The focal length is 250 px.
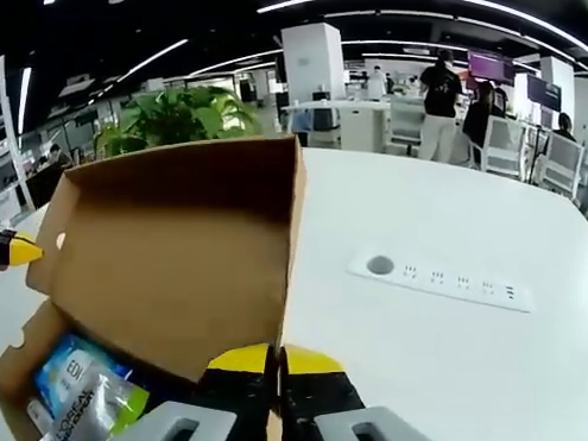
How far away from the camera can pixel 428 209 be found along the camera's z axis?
1.558ft

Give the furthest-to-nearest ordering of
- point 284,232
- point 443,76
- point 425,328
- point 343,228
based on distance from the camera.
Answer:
point 443,76 → point 343,228 → point 425,328 → point 284,232

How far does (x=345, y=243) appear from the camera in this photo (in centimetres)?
40.1

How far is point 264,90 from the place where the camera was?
17.309 feet

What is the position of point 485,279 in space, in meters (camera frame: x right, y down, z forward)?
(0.285, 0.084, 0.285)

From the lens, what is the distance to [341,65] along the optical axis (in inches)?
182.67

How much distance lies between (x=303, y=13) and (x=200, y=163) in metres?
5.348

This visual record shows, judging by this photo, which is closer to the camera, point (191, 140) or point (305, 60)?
point (191, 140)

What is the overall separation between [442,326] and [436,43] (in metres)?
6.569

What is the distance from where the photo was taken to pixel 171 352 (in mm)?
139

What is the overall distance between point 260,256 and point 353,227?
12.15 inches

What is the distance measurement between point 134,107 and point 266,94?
5.612 m

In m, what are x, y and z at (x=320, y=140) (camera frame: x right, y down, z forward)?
(0.447, -1.322, 4.031)

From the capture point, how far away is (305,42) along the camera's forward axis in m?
4.226

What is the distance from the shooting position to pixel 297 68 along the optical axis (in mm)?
4532

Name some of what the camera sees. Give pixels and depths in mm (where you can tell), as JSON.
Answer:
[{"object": "box", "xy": [16, 366]}, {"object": "lid", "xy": [182, 247], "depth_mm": 173}, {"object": "table", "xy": [455, 372], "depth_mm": 184}, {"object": "power strip", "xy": [441, 279], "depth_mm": 304}]

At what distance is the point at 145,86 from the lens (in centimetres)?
463.9

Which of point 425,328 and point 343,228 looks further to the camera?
point 343,228
